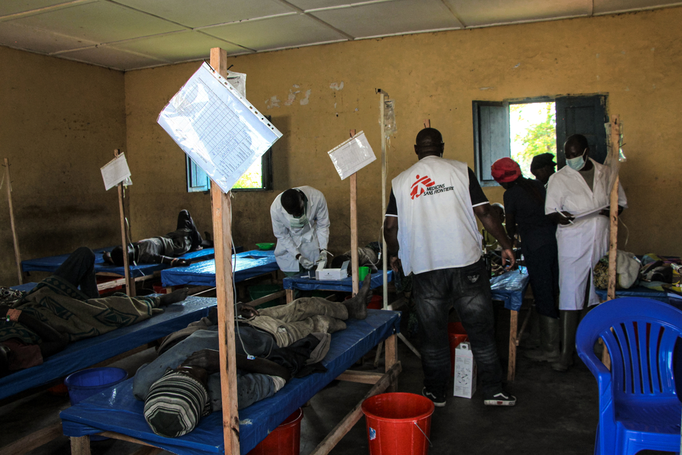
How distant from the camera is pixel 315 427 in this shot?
2771mm

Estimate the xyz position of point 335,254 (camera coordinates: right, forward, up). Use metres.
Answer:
(-0.07, 5.72, -0.31)

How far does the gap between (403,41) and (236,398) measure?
446 cm

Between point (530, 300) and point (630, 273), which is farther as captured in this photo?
point (530, 300)

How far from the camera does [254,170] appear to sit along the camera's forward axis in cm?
650

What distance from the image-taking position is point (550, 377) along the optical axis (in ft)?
10.8

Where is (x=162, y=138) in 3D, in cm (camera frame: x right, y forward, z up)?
(-231, 645, 116)

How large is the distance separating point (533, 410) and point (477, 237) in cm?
104

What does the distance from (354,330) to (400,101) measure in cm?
318

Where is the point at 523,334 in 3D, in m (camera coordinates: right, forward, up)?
(1.50, 4.10, -0.88)

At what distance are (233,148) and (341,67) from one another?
429 centimetres

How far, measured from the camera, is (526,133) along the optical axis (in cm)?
775

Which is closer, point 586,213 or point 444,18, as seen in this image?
point 586,213

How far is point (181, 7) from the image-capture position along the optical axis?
4184 millimetres

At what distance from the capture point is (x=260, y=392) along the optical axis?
6.09 ft

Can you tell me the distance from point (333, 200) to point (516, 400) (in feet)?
10.4

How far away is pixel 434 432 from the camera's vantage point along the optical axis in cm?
264

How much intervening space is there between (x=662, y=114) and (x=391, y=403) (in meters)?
3.78

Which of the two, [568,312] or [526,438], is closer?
[526,438]

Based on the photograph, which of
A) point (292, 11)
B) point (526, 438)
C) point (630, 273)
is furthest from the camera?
point (292, 11)

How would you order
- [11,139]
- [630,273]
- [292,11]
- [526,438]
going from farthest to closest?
1. [11,139]
2. [292,11]
3. [630,273]
4. [526,438]

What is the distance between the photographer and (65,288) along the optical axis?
291cm

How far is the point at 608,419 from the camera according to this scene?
178 centimetres
